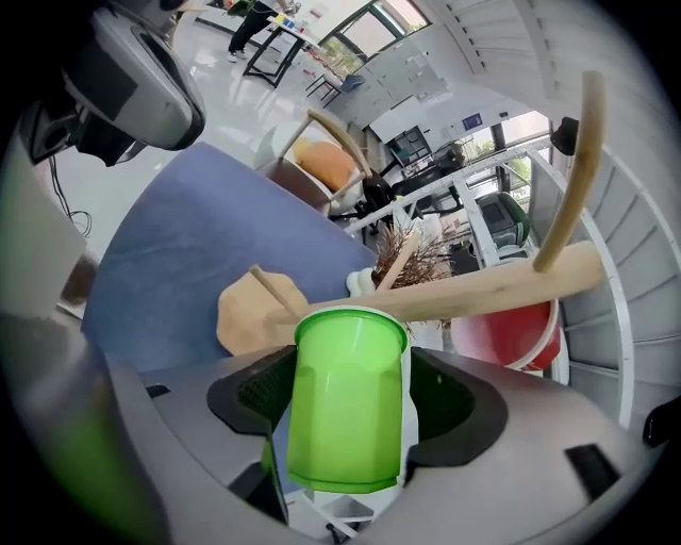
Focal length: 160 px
How far is it from the mug tree at (x=479, y=291) over to the point at (x=435, y=149), in inches? No need to be exact.
Approx. 169 inches
Going by depth from the camera, is the mug tree at (x=479, y=291) the nearer one relative to the point at (x=211, y=177)?
Yes
Find the depth of the point at (x=272, y=249). Use inches. No need to be exact.
Approx. 11 inches
the depth at the point at (x=441, y=142), in inches? No need to be exact.
Approx. 104 inches
